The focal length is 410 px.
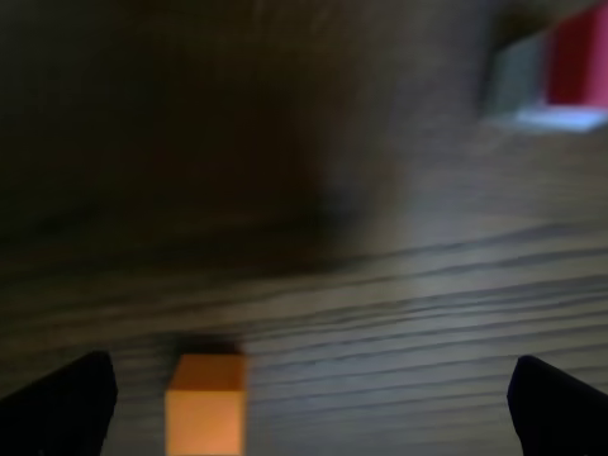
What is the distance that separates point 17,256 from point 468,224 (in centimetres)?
16.8

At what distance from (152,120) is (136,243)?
0.044 m

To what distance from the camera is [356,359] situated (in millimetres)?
166

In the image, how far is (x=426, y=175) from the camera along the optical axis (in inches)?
6.05

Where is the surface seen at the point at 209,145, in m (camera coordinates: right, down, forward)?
(-0.033, -0.029, 0.146)

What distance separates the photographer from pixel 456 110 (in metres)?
0.150

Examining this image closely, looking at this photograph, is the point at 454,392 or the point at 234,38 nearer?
the point at 234,38

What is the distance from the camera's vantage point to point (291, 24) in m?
0.141

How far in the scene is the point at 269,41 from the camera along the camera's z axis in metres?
0.141

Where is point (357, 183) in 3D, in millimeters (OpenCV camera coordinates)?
(20, -17, 152)

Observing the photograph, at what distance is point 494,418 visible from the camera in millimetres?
176

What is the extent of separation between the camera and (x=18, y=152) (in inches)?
5.58

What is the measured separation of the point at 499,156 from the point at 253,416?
141 millimetres

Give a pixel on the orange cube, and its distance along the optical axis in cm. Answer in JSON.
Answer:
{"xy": [208, 404], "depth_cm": 13.9}

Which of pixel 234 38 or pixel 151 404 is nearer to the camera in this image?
pixel 234 38

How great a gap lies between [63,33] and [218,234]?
8.4 centimetres

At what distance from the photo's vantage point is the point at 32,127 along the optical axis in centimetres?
14.0
